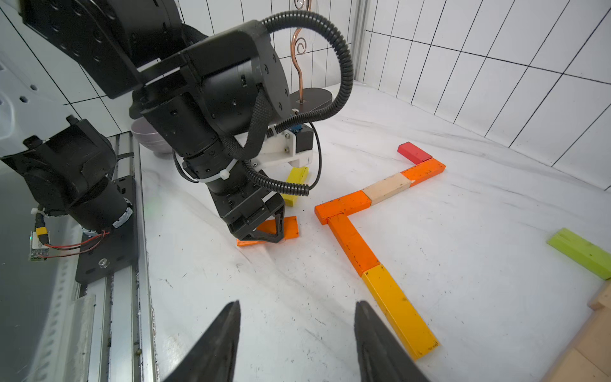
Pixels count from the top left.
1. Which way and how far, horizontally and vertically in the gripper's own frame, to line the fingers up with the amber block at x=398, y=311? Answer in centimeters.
11 cm right; 13 cm down.
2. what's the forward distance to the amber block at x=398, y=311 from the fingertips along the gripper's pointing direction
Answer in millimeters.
95 mm.
